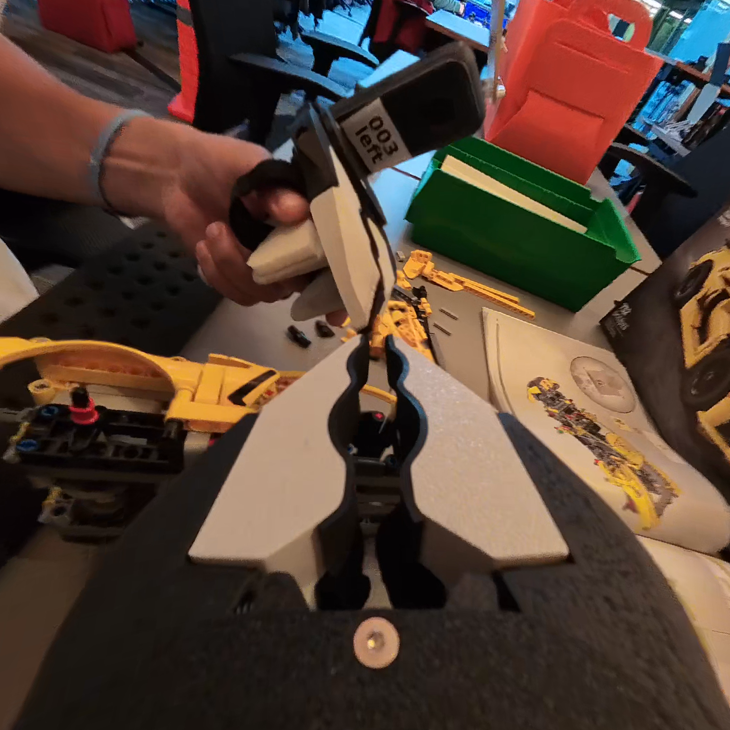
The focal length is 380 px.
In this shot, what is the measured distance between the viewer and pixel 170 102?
2.365 m

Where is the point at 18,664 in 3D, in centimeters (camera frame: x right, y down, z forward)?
(-15.3, 13.3, 17.2)

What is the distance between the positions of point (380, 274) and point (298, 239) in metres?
0.040

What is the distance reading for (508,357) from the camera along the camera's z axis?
1.380ft

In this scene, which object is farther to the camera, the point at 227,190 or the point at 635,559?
the point at 227,190

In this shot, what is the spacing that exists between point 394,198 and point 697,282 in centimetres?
41.9

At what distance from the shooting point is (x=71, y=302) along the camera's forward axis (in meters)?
0.285

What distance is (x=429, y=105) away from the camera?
0.735ft

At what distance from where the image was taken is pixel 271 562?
0.063m

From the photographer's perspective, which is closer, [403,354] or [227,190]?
[403,354]

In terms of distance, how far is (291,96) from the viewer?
9.299ft

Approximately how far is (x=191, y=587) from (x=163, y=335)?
26.7cm

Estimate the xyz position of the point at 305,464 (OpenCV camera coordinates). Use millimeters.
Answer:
(-12, 21, 81)

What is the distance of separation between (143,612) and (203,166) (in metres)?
0.237

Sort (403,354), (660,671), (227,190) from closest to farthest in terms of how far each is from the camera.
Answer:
(660,671) < (403,354) < (227,190)

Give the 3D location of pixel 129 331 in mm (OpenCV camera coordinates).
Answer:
(-167, -23, 282)

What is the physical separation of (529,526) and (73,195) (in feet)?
1.084

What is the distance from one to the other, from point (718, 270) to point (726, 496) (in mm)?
237

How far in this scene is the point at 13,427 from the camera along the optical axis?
0.219m

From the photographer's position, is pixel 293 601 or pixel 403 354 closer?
pixel 293 601

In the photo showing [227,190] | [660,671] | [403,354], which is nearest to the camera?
[660,671]

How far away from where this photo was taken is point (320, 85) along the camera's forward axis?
816mm

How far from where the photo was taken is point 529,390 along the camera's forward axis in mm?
391
